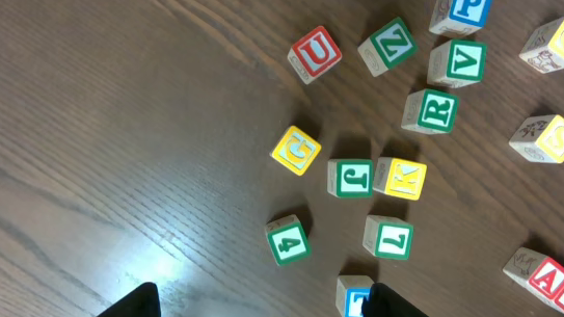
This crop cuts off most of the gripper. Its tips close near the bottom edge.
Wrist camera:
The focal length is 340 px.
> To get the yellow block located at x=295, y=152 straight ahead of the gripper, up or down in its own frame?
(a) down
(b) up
a
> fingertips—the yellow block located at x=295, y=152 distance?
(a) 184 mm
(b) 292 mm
a
